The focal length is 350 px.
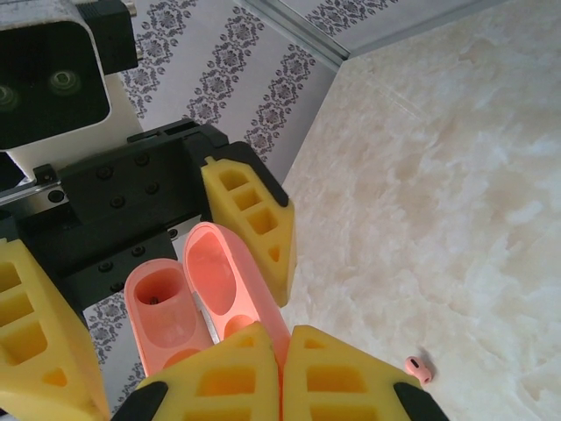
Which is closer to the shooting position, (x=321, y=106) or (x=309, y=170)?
(x=309, y=170)

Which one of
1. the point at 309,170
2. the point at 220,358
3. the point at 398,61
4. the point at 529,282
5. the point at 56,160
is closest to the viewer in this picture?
the point at 220,358

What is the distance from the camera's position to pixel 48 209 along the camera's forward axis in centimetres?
13.9

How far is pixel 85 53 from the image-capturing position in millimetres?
104

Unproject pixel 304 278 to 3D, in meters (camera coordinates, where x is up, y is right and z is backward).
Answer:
(-0.093, 0.035, -0.501)

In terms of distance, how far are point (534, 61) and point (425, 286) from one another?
22.3 centimetres

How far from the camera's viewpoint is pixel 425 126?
401mm

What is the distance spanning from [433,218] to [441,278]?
6.3cm

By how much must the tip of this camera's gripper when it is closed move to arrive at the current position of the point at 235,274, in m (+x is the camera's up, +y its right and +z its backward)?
(0.019, -0.013, -0.003)

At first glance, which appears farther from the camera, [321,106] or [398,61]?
[321,106]

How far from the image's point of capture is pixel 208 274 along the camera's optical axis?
112 mm

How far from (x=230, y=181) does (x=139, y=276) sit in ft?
0.173

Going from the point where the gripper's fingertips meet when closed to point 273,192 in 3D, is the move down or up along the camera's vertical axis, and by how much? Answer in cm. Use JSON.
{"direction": "up", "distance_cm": 4.4}

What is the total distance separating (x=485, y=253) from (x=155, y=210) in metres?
0.252

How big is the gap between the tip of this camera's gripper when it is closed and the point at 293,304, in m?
0.416

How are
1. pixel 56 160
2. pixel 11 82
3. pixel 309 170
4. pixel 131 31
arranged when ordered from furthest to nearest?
1. pixel 309 170
2. pixel 56 160
3. pixel 131 31
4. pixel 11 82

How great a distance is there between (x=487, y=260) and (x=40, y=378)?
29.0 centimetres

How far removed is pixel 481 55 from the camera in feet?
1.202

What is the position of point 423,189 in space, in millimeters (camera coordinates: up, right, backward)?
(26, 151, -363)

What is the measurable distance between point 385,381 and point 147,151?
0.420 ft

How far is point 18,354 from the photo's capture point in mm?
99

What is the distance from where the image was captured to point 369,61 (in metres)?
0.599

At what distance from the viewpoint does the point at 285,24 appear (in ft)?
2.321

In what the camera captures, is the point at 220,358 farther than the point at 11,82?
No

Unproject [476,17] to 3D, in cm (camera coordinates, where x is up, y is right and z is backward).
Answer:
(22.9, 22.8, -39.7)

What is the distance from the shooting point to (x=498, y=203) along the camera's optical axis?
28.2 centimetres

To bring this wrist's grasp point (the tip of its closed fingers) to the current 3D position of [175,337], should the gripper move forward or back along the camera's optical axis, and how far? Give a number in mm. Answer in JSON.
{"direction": "forward", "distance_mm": 23}
